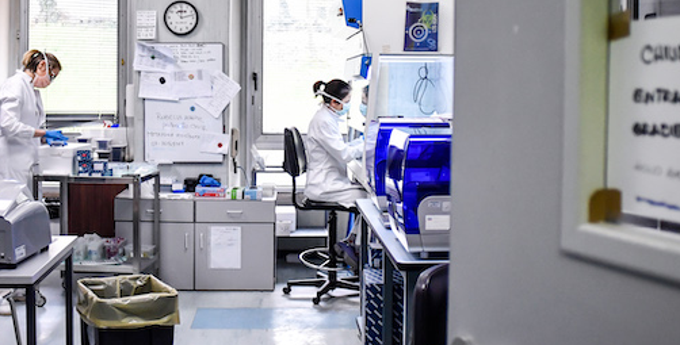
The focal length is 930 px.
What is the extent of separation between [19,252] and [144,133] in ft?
11.1

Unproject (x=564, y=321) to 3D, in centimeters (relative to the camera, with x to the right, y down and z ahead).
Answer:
(22, 15, 93)

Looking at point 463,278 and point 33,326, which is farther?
point 33,326

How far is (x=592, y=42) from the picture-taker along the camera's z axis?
0.87 m

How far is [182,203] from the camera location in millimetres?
5695

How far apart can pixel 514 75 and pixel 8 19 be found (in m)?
6.44

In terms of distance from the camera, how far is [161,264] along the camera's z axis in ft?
18.8

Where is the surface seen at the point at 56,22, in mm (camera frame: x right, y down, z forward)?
(-2066, -1093, 6818)

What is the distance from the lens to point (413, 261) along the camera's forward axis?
3.02 meters

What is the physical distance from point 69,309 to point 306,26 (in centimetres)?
395

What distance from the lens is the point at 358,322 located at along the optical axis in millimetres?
4625

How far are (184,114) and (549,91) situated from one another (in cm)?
555

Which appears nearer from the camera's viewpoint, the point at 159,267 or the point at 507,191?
the point at 507,191

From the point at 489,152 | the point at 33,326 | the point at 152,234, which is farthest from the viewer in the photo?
the point at 152,234

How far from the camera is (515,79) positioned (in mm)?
1015

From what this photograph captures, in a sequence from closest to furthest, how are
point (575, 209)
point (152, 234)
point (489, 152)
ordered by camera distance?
point (575, 209)
point (489, 152)
point (152, 234)

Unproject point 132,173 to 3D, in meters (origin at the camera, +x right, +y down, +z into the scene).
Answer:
(-1.22, 0.01, 5.46)

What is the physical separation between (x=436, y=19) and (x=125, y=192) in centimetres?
229

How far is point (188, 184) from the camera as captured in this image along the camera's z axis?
6.07 m

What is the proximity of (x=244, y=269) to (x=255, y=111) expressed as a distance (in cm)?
171

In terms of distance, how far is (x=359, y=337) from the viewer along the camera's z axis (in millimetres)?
4715

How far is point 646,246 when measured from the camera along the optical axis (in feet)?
2.62

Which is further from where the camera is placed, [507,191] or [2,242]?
[2,242]
